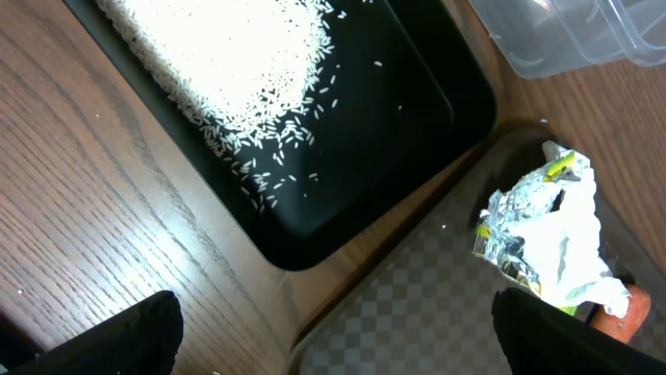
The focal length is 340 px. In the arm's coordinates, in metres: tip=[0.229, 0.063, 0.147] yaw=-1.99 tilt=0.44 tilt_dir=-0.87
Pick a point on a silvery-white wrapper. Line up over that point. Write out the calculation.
Silvery-white wrapper: at (539, 245)
Where the gripper would land: (291, 220)
Error right in the image: about 0.182 m
Error up in the image: about -0.018 m
Image right, in the arm's axes = (cos(yaw), sin(yaw)) = (cos(-1.99), sin(-1.99)) = (-0.407, -0.913)
Image up, in the arm's axes = (-sin(yaw), cos(yaw)) = (0.913, -0.407)
Move = error right * image right + error up * image up = 0.182 * (-0.407, -0.913) + (-0.018) * (0.913, -0.407) = (-0.091, -0.159) m
Goal = tip + move = (0.229, 0.063) + (-0.091, -0.159) = (0.138, -0.096) m
Distance to move = sqrt((-0.091)^2 + (-0.159)^2) = 0.183 m
Already lined up (within 0.02 m)? 0.183 >= 0.02, so no
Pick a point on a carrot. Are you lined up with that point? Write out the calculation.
Carrot: at (620, 328)
Where the gripper would land: (291, 220)
Error right in the image: about 0.267 m
Error up in the image: about -0.091 m
Image right, in the arm's axes = (cos(yaw), sin(yaw)) = (cos(-1.99), sin(-1.99)) = (-0.407, -0.913)
Image up, in the arm's axes = (-sin(yaw), cos(yaw)) = (0.913, -0.407)
Move = error right * image right + error up * image up = 0.267 * (-0.407, -0.913) + (-0.091) * (0.913, -0.407) = (-0.192, -0.207) m
Goal = tip + move = (0.229, 0.063) + (-0.192, -0.207) = (0.037, -0.144) m
Distance to move = sqrt((-0.192)^2 + (-0.207)^2) = 0.282 m
Lined up (within 0.02 m)? 0.282 >= 0.02, so no
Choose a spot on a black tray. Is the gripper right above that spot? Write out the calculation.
Black tray: at (412, 115)
Where the gripper would land: (291, 220)
Error right in the image: about 0.090 m
Error up in the image: about 0.078 m
Image right, in the arm's axes = (cos(yaw), sin(yaw)) = (cos(-1.99), sin(-1.99)) = (-0.407, -0.913)
Image up, in the arm's axes = (-sin(yaw), cos(yaw)) = (0.913, -0.407)
Move = error right * image right + error up * image up = 0.090 * (-0.407, -0.913) + 0.078 * (0.913, -0.407) = (0.035, -0.114) m
Goal = tip + move = (0.229, 0.063) + (0.035, -0.114) = (0.264, -0.051) m
Distance to move = sqrt(0.035^2 + (-0.114)^2) = 0.119 m
Lined up (within 0.02 m)? 0.119 >= 0.02, so no
